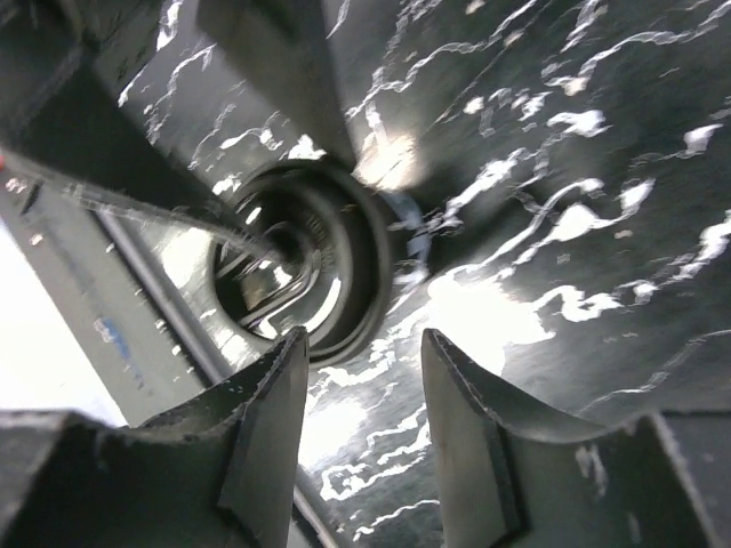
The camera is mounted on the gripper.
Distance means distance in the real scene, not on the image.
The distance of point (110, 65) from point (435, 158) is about 16.8 cm.
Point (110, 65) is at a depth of 12.4 cm.
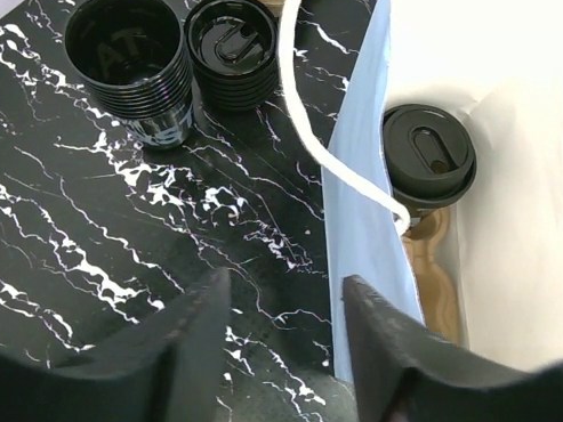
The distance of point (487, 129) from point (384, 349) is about 30.9 cm.
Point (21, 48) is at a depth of 49.4 cm.
